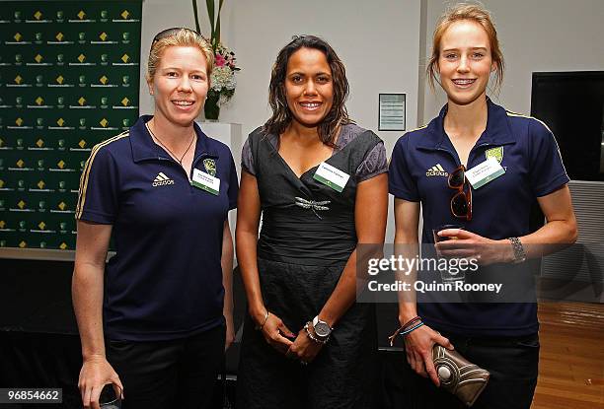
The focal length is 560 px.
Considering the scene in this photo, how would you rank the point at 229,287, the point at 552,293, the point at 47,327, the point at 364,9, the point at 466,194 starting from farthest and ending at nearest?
the point at 364,9
the point at 552,293
the point at 47,327
the point at 229,287
the point at 466,194

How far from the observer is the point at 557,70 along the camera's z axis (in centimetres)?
516

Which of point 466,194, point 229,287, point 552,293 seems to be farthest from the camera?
point 552,293

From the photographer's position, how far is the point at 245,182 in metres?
1.74

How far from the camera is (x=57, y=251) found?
559cm

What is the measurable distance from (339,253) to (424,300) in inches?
10.9

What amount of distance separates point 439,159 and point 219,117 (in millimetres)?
3878

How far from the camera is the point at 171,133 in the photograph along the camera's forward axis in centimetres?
162

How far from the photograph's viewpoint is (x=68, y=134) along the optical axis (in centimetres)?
553

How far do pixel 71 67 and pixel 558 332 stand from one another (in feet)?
16.0

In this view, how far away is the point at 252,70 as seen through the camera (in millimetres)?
5074

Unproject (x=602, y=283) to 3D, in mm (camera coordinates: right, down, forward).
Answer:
(1599, 420, 2994)

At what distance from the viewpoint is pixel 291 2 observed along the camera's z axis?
4.96 metres

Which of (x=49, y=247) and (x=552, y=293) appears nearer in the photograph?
(x=552, y=293)

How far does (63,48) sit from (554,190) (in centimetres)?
519

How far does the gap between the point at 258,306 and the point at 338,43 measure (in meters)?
3.69

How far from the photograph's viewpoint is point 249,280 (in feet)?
5.60

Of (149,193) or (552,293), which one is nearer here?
(149,193)

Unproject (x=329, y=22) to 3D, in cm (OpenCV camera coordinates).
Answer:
(24, -159, 491)

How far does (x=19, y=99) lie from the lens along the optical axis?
18.4 feet

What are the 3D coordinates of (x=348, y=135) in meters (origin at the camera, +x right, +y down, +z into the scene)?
(0.14, -0.21, 1.69)

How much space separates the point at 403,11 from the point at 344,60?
2.07 ft
